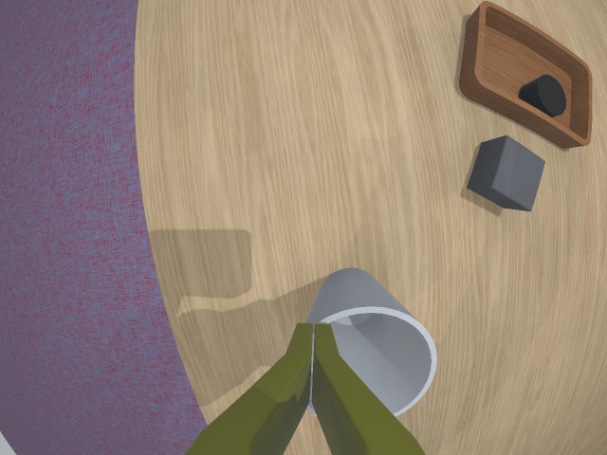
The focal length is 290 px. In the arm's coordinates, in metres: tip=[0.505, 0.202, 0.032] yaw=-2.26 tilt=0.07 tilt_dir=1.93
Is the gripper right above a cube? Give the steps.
Cube: at (506, 173)
Going straight down, the gripper lands at: (315, 319)
Error right in the picture ~ 0.131 m
Error up in the picture ~ 0.086 m
Picture right, in the arm's axes = (cos(yaw), sin(yaw)) = (cos(-2.26), sin(-2.26)) = (-0.636, -0.772)
Picture up, in the arm's axes = (-sin(yaw), cos(yaw)) = (0.772, -0.636)
Move = error right * picture right + error up * picture up = 0.131 * (-0.636, -0.772) + 0.086 * (0.772, -0.636) = (-0.017, -0.156) m
Goal = tip + move = (0.505, 0.202) + (-0.017, -0.156) = (0.488, 0.046) m
Distance to move = sqrt((-0.017)**2 + (-0.156)**2) = 0.157 m
Lined up (within 0.02 m)? 0.157 >= 0.02, so no
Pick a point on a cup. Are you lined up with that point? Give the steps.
Cup: at (376, 338)
Going straight down, the gripper lands at: (315, 319)
Error right in the picture ~ 0.043 m
Error up in the picture ~ -0.038 m
Picture right, in the arm's axes = (cos(yaw), sin(yaw)) = (cos(-2.26), sin(-2.26)) = (-0.636, -0.772)
Picture up, in the arm's axes = (-sin(yaw), cos(yaw)) = (0.772, -0.636)
Move = error right * picture right + error up * picture up = 0.043 * (-0.636, -0.772) + (-0.038) * (0.772, -0.636) = (-0.057, -0.009) m
Goal = tip + move = (0.505, 0.202) + (-0.057, -0.009) = (0.448, 0.193) m
Distance to move = sqrt((-0.057)**2 + (-0.009)**2) = 0.058 m
Lined up (within 0.02 m)? 0.058 >= 0.02, so no
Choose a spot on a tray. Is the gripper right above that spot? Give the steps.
Tray: at (520, 64)
Going straight down, the gripper lands at: (315, 319)
Error right in the picture ~ 0.185 m
Error up in the picture ~ 0.197 m
Picture right, in the arm's axes = (cos(yaw), sin(yaw)) = (cos(-2.26), sin(-2.26)) = (-0.636, -0.772)
Picture up, in the arm's axes = (-sin(yaw), cos(yaw)) = (0.772, -0.636)
Move = error right * picture right + error up * picture up = 0.185 * (-0.636, -0.772) + 0.197 * (0.772, -0.636) = (0.034, -0.268) m
Goal = tip + move = (0.505, 0.202) + (0.034, -0.268) = (0.539, -0.066) m
Distance to move = sqrt(0.034**2 + (-0.268)**2) = 0.270 m
Lined up (within 0.02 m)? 0.270 >= 0.02, so no
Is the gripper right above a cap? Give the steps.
Cap: at (544, 95)
Going straight down, the gripper lands at: (315, 319)
Error right in the picture ~ 0.186 m
Error up in the picture ~ 0.158 m
Picture right, in the arm's axes = (cos(yaw), sin(yaw)) = (cos(-2.26), sin(-2.26)) = (-0.636, -0.772)
Picture up, in the arm's axes = (-sin(yaw), cos(yaw)) = (0.772, -0.636)
Move = error right * picture right + error up * picture up = 0.186 * (-0.636, -0.772) + 0.158 * (0.772, -0.636) = (0.004, -0.244) m
Goal = tip + move = (0.505, 0.202) + (0.004, -0.244) = (0.509, -0.042) m
Distance to move = sqrt(0.004**2 + (-0.244)**2) = 0.244 m
Lined up (within 0.02 m)? 0.244 >= 0.02, so no
